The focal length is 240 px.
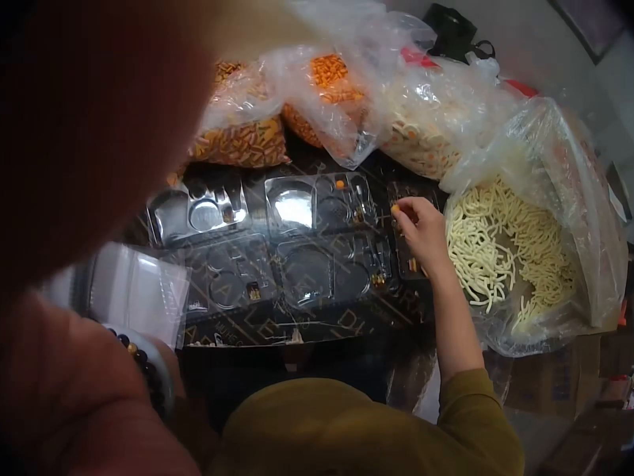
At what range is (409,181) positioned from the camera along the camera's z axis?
1.633ft

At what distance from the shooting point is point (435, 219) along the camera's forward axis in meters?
0.328

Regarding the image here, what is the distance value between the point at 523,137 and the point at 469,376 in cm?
43.7

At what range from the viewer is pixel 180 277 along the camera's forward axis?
0.374 m

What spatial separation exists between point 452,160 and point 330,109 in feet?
0.975

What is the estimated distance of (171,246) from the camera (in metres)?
0.382

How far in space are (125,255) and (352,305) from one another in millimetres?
439

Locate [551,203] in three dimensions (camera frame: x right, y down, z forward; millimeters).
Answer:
(432, -66, 286)

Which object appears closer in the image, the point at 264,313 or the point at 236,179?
the point at 264,313

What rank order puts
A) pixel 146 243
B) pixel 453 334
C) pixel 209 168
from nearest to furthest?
pixel 453 334, pixel 146 243, pixel 209 168

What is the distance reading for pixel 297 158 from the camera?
488mm

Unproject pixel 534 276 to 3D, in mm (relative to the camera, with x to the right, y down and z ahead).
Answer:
(565, 98, 436)

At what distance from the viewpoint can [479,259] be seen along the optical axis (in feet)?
1.453

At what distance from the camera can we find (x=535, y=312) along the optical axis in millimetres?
420

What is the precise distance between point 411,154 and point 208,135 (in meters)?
0.379

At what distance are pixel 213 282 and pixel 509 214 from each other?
0.683m

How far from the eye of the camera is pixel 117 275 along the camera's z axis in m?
0.344

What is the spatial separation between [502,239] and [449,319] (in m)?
0.335

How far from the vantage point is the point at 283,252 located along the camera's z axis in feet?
1.358

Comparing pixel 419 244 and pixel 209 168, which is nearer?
pixel 419 244

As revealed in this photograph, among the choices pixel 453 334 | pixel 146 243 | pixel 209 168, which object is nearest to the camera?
pixel 453 334

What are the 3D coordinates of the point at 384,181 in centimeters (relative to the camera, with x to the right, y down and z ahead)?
(14.1, -11.9, 48.9)

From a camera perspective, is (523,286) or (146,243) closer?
(146,243)
